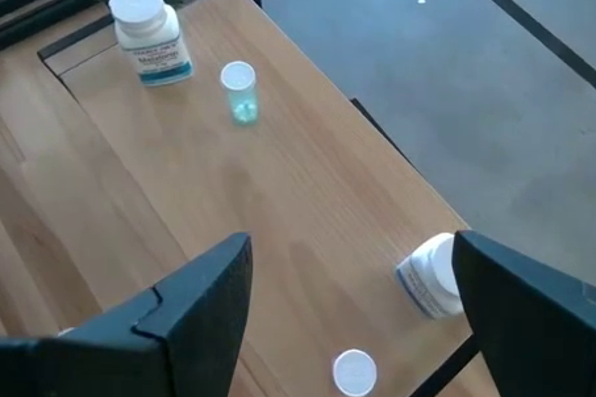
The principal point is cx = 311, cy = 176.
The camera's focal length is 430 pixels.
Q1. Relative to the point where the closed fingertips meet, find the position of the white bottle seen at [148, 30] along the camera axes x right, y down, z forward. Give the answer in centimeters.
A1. (-14.3, -13.0, 22.0)

